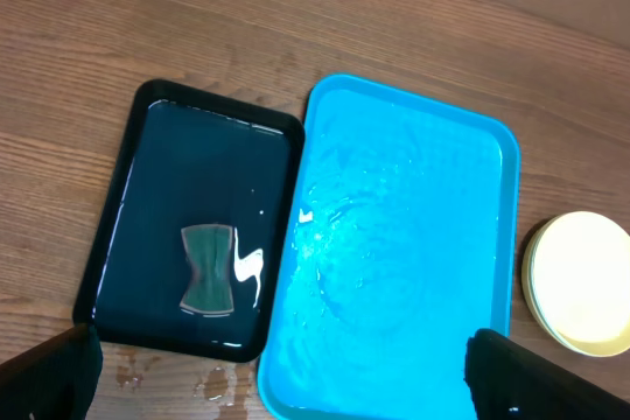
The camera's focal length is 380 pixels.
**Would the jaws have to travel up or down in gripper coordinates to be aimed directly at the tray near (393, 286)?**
down

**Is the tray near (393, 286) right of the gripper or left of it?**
right

